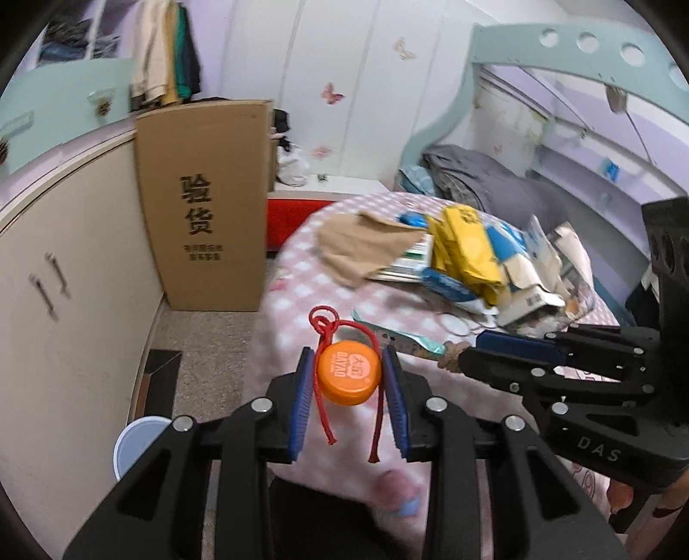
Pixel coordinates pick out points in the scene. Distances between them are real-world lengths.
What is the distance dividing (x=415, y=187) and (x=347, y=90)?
671 millimetres

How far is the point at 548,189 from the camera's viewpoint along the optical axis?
113.5 cm

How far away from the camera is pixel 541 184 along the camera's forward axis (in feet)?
3.78

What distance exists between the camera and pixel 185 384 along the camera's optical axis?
76.0 cm

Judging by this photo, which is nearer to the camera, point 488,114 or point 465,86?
point 465,86

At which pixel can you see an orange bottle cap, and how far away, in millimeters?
[349, 373], 108 millimeters

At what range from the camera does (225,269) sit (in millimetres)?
920

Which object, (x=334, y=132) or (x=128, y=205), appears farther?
(x=334, y=132)

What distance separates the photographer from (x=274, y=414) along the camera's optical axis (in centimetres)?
7.4

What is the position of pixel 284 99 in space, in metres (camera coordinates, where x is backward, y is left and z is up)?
(-1.102, 0.324, 0.984)

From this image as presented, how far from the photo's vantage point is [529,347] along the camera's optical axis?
120 millimetres

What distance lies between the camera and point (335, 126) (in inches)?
49.83

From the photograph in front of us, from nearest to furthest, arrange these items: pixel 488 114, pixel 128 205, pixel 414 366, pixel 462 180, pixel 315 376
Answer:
pixel 315 376, pixel 414 366, pixel 128 205, pixel 462 180, pixel 488 114

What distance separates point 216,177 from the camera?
690 mm

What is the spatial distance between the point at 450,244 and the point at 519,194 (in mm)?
1196

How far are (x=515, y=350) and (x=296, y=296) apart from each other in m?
0.16

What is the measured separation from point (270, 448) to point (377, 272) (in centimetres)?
18.3

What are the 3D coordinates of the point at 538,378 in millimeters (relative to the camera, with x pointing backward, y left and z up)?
(-87, -83, -39)
